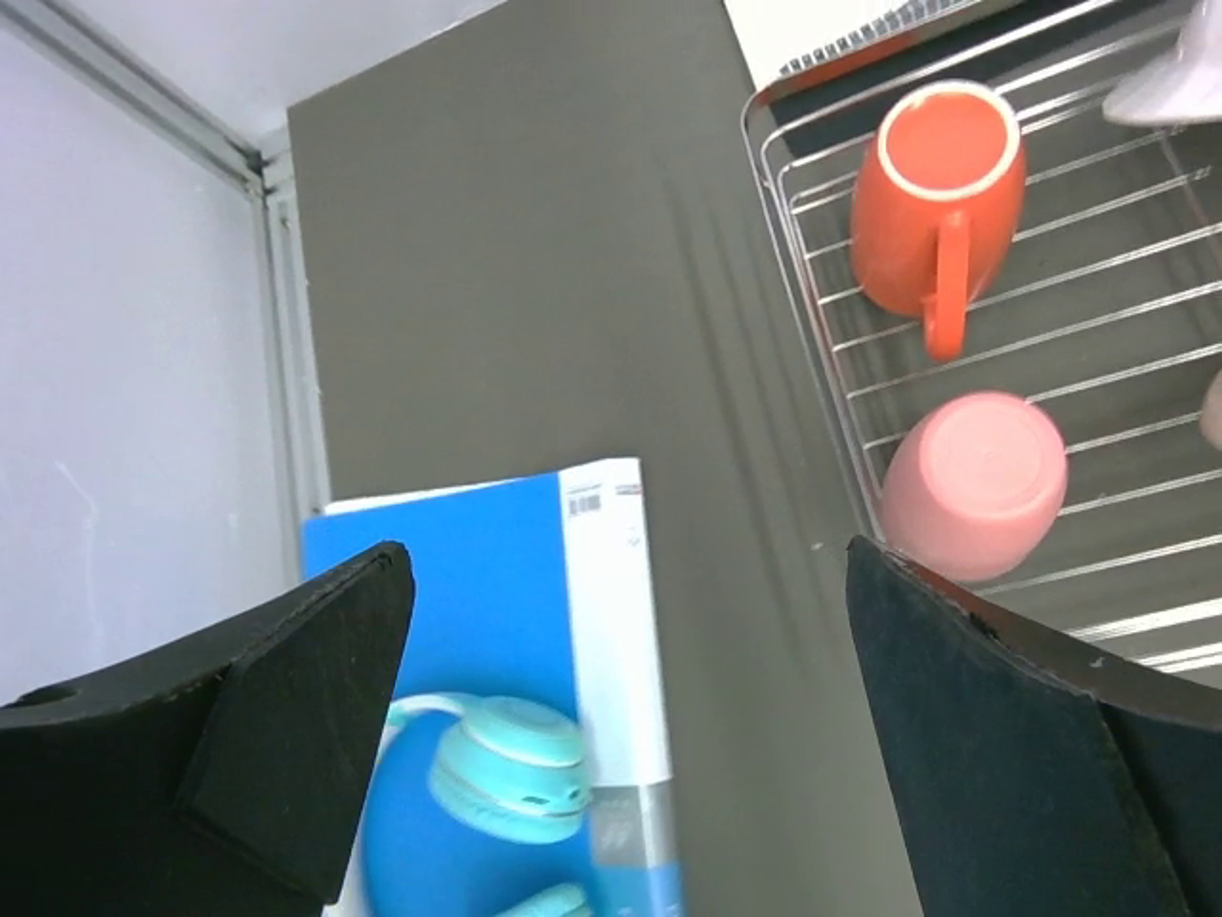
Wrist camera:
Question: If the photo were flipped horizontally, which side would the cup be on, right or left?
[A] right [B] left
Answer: [B]

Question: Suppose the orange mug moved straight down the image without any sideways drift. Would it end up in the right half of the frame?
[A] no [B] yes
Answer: [B]

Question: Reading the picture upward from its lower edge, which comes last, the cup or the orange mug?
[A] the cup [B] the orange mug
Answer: [B]

